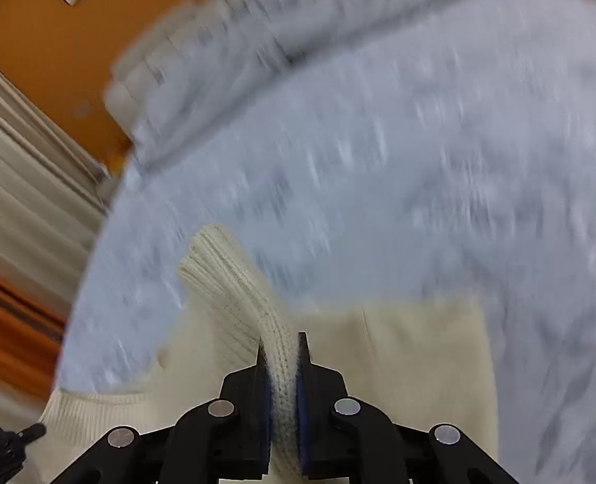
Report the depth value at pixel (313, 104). About 0.632 m from the camera.
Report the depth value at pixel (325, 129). About 0.538 m from the camera.
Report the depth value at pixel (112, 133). About 1.854 m from the camera.
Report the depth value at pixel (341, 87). About 0.619 m from the camera.
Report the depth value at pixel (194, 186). About 0.706 m from the camera.
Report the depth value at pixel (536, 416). About 0.153 m from the camera.
